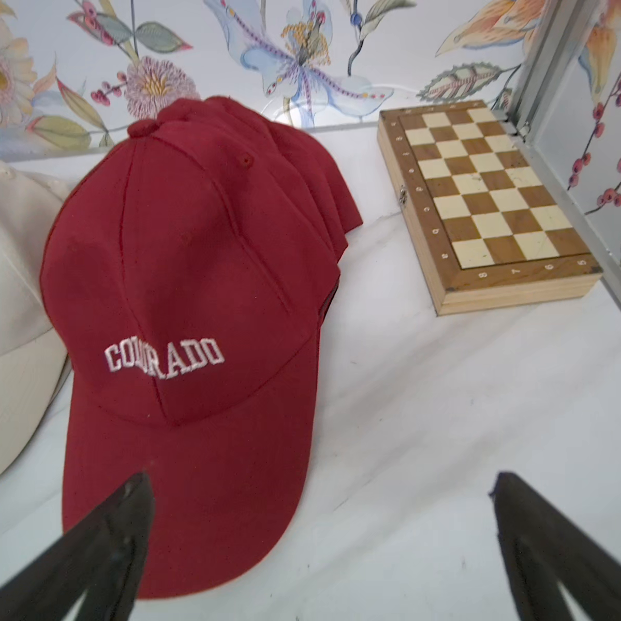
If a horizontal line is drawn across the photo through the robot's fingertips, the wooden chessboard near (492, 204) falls above it.
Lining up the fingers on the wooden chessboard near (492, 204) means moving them 14.7 cm right and 2.0 cm up.
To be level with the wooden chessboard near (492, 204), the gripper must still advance 24.5 cm.
